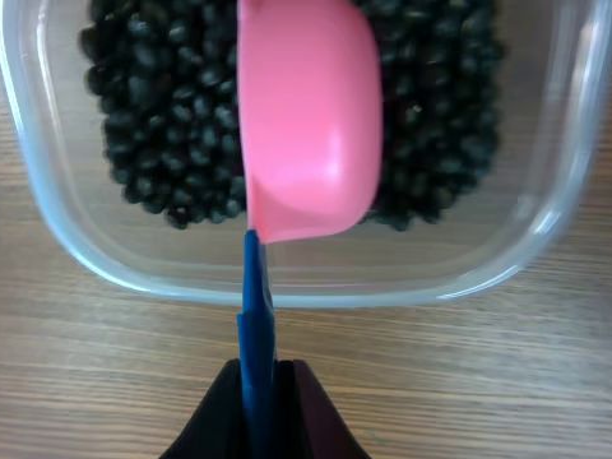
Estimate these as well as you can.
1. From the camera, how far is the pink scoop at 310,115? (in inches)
Roughly 4.9 inches
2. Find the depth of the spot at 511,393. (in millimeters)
Roughly 233 millimeters
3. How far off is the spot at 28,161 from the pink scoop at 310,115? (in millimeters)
Roughly 88 millimeters
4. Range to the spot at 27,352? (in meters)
Roughly 0.245 meters
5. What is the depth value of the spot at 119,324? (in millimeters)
Roughly 232 millimeters
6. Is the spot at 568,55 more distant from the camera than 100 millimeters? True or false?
True
